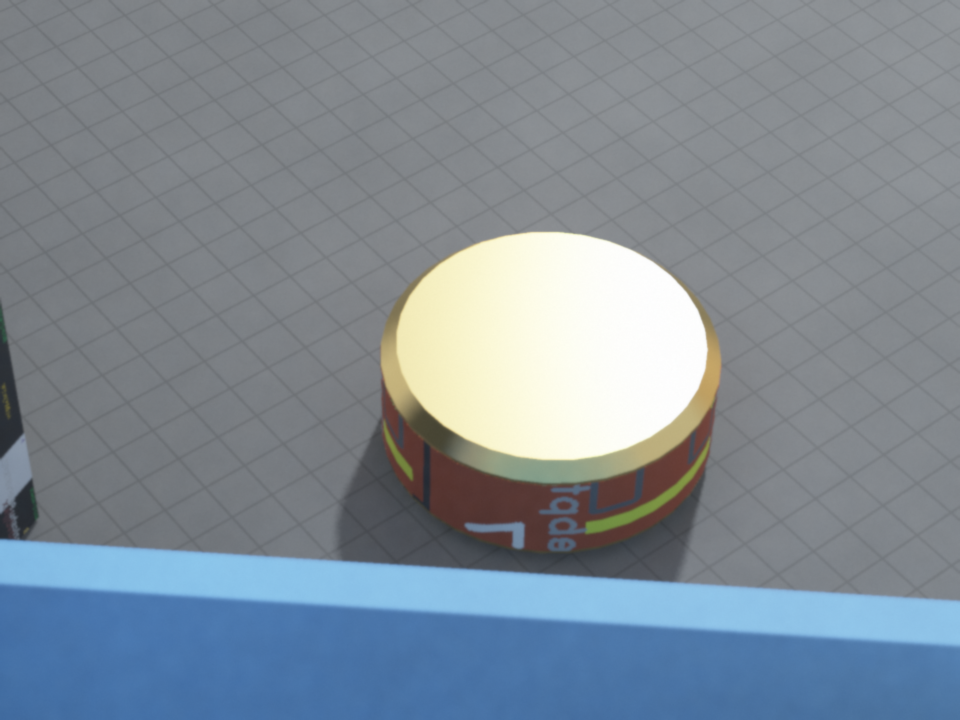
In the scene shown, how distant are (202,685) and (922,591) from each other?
0.25m

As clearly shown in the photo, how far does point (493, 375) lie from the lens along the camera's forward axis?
0.61 m

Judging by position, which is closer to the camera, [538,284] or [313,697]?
[313,697]

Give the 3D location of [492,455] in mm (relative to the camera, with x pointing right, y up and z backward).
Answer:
(3, -23, -599)

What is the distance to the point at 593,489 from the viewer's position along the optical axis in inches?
23.67

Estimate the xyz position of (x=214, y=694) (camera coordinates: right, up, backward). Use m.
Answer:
(-0.044, -0.056, -0.420)

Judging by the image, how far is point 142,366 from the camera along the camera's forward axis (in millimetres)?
663

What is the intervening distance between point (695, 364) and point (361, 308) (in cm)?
10.5

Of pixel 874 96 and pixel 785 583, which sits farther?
pixel 874 96

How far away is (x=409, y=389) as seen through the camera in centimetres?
61.2

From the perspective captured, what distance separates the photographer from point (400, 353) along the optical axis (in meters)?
0.62

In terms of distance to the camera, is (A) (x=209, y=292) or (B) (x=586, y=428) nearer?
(B) (x=586, y=428)

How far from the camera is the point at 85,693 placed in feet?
1.38

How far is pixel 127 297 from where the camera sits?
680 millimetres

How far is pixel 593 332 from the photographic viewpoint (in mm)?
626

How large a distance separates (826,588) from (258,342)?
0.17 meters

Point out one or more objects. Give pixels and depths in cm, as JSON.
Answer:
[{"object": "can", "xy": [548, 392], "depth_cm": 61.2}]

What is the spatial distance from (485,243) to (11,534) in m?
0.14
